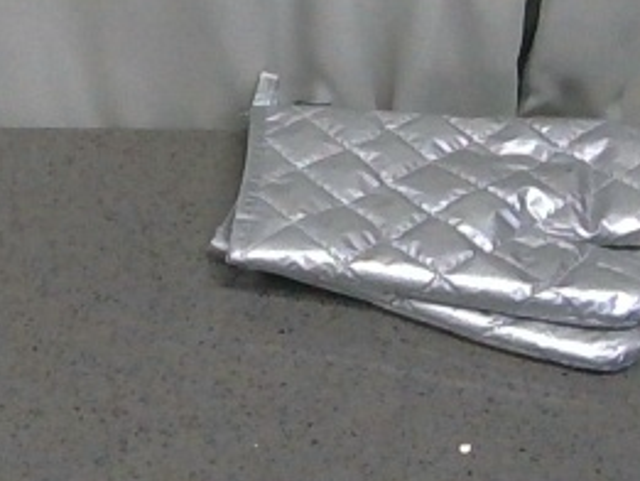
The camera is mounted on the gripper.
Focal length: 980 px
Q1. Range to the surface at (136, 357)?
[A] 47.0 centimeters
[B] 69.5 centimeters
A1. [A]

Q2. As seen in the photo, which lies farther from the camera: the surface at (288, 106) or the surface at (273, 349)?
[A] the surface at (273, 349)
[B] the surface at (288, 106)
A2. [B]

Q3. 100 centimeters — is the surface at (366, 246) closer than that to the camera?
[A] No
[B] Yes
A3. [B]

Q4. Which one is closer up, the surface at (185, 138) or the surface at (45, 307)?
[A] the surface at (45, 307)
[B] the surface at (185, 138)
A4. [A]

